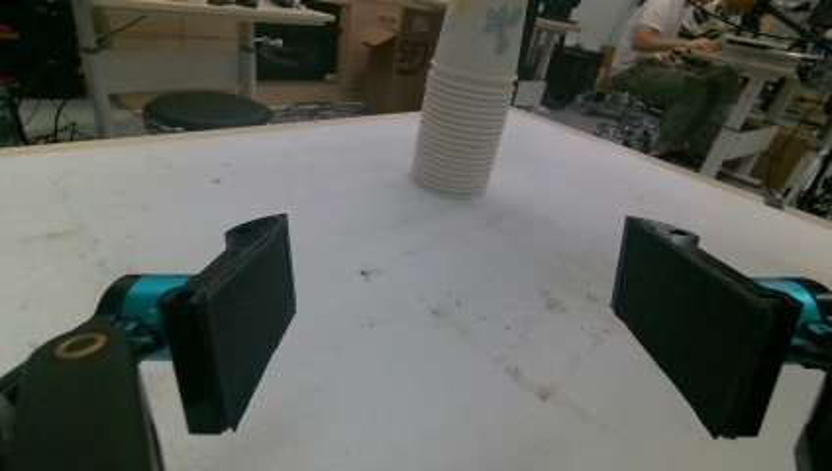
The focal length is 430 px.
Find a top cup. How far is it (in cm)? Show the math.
Position in the image: (481, 36)
Opposite edges: (443, 27), (520, 40)
Apparent span = √((520 - 443)² + (40 - 27)²) = 78 px
Physical span ≈ 5.9 cm
Distance = focal length × physical span / apparent span = 430 × 5.9 / 78 = 32.5 cm
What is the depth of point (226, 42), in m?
1.879
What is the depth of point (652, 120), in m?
3.081
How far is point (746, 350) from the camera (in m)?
0.066
